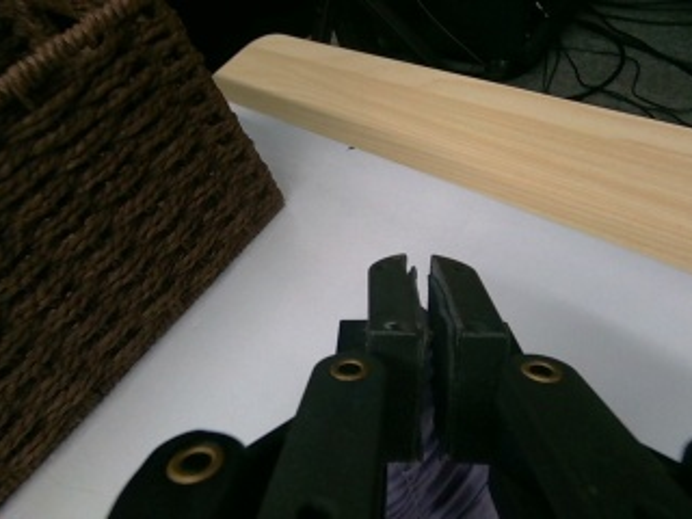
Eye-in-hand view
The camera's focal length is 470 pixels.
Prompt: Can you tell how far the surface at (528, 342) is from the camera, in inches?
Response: 6.9 in

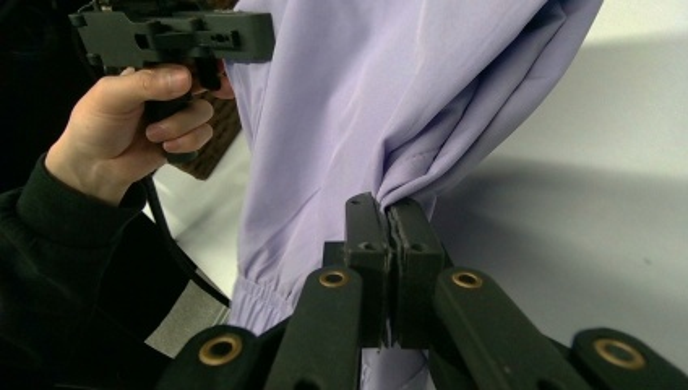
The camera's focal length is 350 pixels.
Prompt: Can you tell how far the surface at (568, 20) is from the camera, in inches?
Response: 3.5 in

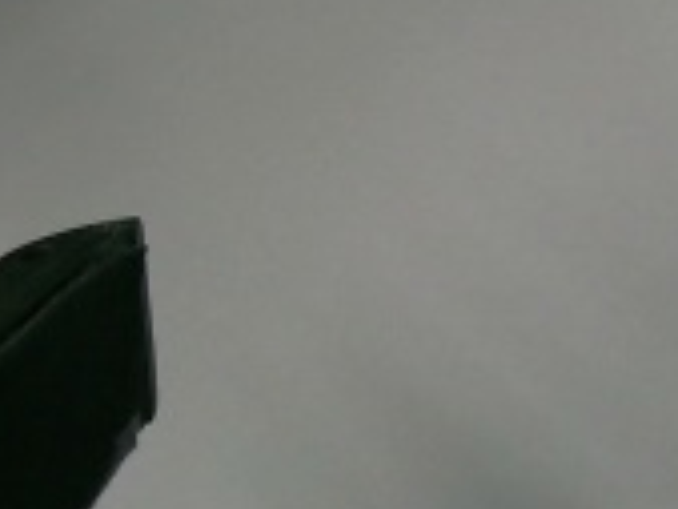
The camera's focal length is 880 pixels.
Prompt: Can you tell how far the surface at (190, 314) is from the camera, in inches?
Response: 9.1 in

